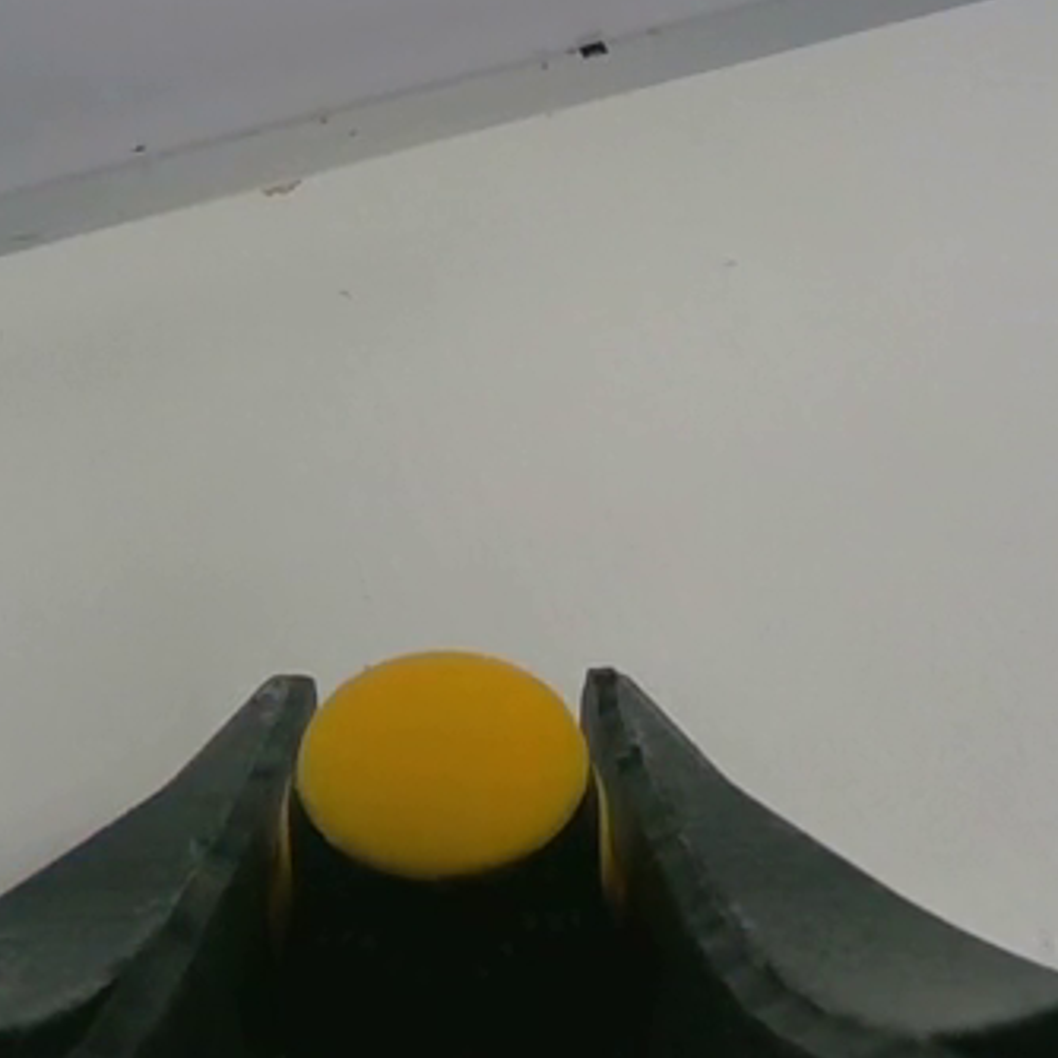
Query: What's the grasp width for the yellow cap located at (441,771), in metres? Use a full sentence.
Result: A gripper closing on the yellow cap located at (441,771) needs an opening of about 0.022 meters.
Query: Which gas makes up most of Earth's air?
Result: Nitrogen makes up most of Earth's air.
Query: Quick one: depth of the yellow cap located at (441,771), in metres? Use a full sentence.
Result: The camera sees the yellow cap located at (441,771) at a depth of 0.105 meters.
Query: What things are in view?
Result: Two dark gripper jaws, a rounded yellow-topped object between them, and a pale, lightly marked surface with a grey strip along its edge are in view.
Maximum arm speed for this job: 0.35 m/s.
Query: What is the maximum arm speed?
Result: The maximum arm speed is 0.35 m/s.
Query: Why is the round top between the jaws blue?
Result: The round top between the jaws is yellow, not blue.
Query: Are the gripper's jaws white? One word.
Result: No
